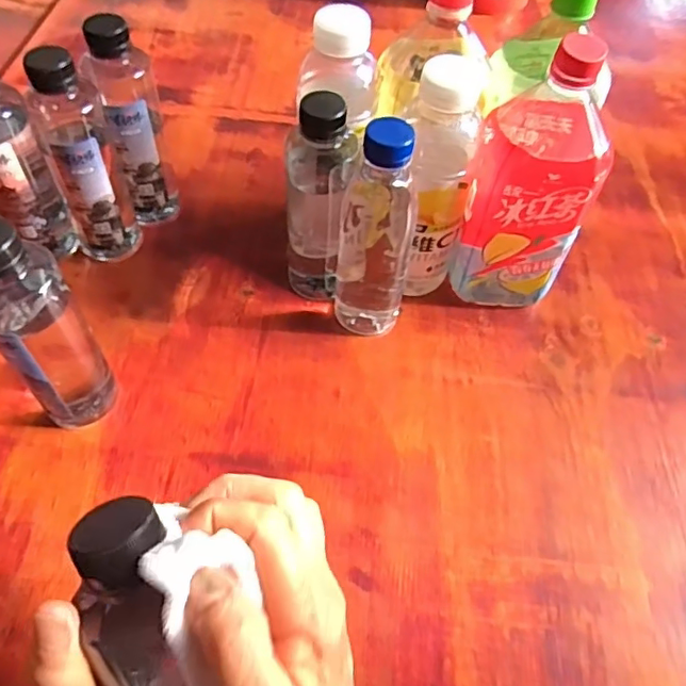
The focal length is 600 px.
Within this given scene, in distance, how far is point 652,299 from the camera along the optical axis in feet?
1.80

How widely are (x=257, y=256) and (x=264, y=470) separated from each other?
20.6 cm

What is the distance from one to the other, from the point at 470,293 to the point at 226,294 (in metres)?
0.21

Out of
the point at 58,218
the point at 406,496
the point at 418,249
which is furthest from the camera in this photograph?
the point at 58,218

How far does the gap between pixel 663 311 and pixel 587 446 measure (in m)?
0.17

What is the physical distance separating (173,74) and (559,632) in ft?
2.25

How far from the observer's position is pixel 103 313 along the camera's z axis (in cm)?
50.8

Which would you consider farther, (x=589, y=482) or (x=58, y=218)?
(x=58, y=218)

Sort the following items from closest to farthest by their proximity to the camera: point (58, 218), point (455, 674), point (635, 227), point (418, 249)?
1. point (455, 674)
2. point (418, 249)
3. point (58, 218)
4. point (635, 227)

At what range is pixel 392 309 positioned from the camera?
0.51 metres

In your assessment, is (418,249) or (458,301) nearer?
(418,249)

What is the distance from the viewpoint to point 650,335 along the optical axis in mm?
523

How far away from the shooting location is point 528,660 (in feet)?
1.23

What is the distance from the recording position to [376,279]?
0.48m

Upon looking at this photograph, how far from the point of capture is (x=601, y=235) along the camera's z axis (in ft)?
1.93

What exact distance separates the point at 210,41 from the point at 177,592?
2.368 feet

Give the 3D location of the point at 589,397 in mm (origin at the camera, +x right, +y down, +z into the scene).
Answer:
(198, 44, 485)

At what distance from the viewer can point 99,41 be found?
444 mm

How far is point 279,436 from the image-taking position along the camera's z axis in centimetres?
45.4

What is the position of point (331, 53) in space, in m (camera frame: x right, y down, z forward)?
(-0.008, -0.205, 0.428)

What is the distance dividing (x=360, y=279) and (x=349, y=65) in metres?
0.16

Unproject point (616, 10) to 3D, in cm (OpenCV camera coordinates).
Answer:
(38.3, -46.7, 84.9)

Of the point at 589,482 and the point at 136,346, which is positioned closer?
the point at 589,482
